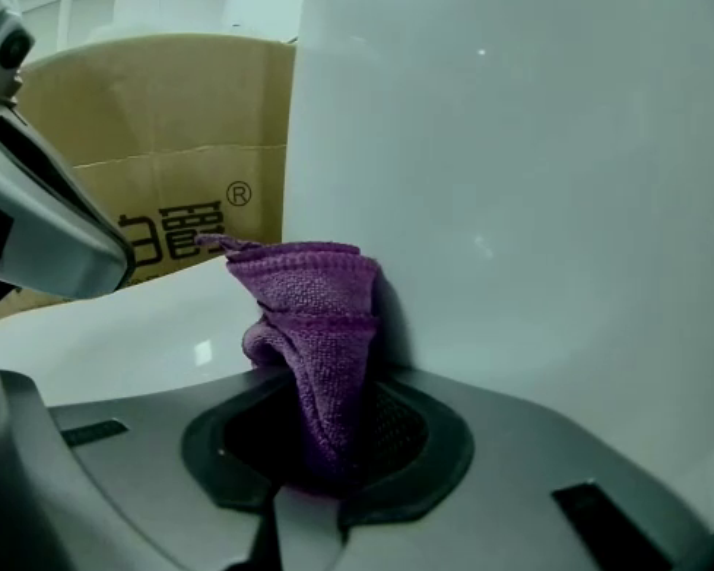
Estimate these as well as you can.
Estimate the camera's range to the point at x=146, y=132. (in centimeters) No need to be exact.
13 cm

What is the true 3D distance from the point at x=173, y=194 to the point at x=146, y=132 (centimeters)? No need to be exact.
8 cm

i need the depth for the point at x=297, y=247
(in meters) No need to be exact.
0.09 m

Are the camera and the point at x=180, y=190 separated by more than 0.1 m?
Yes

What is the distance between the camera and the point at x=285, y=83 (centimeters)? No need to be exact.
18 cm

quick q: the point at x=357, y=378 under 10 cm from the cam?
Yes

